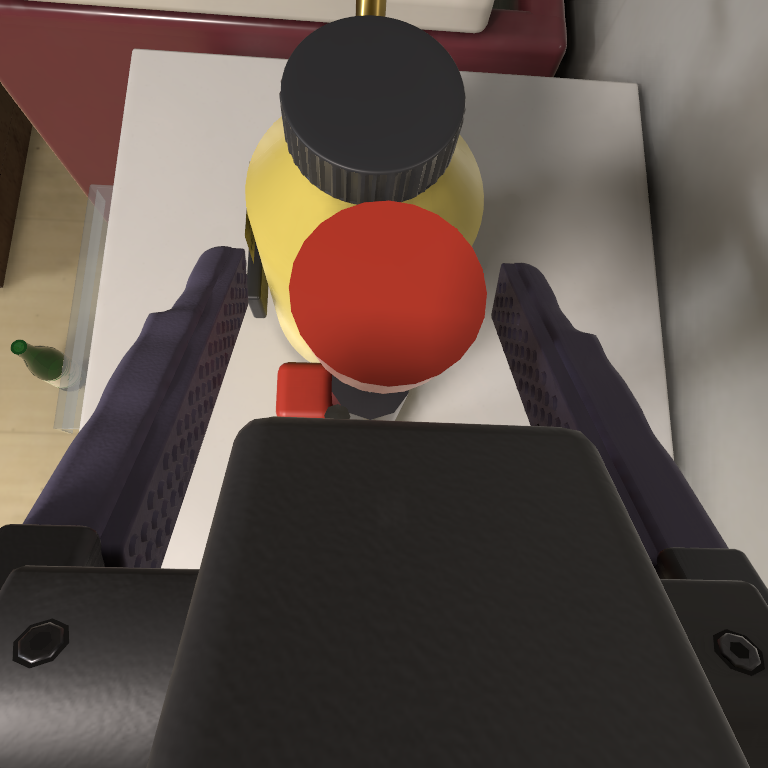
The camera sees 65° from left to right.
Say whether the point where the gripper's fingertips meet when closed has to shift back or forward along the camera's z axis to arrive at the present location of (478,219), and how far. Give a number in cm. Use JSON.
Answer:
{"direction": "forward", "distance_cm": 10.8}

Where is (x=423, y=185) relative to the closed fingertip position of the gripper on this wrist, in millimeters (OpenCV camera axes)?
(18, -47, 59)

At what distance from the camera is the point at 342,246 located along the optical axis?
0.402ft

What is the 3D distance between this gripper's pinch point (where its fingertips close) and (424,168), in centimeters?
7.1

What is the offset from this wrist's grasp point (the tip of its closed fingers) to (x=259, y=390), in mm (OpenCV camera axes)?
(-78, 32, 227)

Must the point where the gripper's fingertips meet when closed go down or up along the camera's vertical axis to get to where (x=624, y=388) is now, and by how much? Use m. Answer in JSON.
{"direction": "down", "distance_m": 0.029}

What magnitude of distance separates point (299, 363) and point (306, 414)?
0.02 meters

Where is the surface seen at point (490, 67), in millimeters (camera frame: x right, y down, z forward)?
(102, -303, 574)

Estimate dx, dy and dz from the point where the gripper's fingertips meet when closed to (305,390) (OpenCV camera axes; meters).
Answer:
(-0.024, 0.030, 0.041)

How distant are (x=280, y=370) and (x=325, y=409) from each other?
2.1cm

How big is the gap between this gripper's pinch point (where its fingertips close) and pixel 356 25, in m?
0.12

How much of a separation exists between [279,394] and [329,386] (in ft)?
0.06

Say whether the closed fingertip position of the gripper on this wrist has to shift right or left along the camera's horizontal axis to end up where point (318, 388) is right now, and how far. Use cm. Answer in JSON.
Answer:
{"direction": "left", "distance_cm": 2.0}

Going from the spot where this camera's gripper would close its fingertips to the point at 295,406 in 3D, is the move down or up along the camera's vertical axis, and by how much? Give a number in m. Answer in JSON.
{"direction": "down", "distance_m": 0.036}

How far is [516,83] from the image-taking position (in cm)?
46.4

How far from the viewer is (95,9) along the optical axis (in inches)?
20.66

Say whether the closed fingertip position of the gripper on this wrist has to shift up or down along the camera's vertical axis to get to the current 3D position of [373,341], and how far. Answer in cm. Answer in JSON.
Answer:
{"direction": "down", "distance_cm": 2.0}

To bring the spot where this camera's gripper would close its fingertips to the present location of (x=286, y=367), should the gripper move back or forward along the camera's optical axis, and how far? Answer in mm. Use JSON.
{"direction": "forward", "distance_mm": 43}

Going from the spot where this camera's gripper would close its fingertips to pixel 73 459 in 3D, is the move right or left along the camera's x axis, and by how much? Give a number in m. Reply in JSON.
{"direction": "left", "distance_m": 0.043}

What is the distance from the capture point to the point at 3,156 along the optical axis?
128.2 cm
